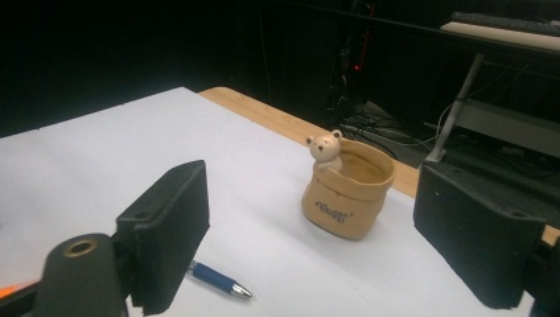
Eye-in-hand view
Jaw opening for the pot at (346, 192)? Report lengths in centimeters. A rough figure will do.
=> My estimate is 7 cm.
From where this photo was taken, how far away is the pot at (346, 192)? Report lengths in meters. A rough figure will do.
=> I'd estimate 0.26 m.
